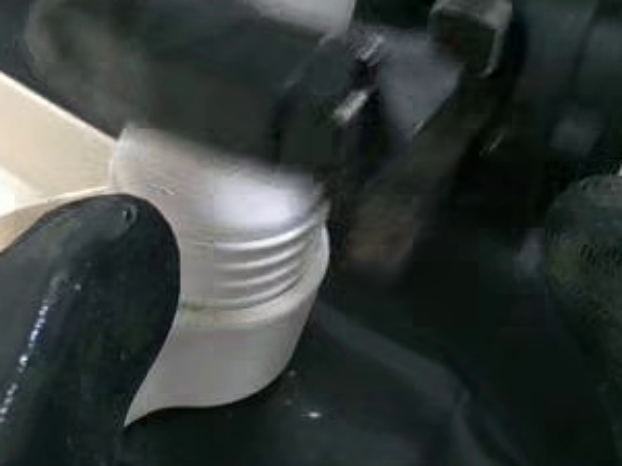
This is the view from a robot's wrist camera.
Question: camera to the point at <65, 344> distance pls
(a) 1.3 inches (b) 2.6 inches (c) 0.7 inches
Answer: b

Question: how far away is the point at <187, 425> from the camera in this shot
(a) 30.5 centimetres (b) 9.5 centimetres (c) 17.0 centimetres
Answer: c

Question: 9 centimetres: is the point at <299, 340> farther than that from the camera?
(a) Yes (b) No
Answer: a

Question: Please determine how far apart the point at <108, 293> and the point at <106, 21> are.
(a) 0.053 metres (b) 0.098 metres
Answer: a

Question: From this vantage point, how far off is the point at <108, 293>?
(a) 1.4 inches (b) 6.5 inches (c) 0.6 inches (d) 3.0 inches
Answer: d

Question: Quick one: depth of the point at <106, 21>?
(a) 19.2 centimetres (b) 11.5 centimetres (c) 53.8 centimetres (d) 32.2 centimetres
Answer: b

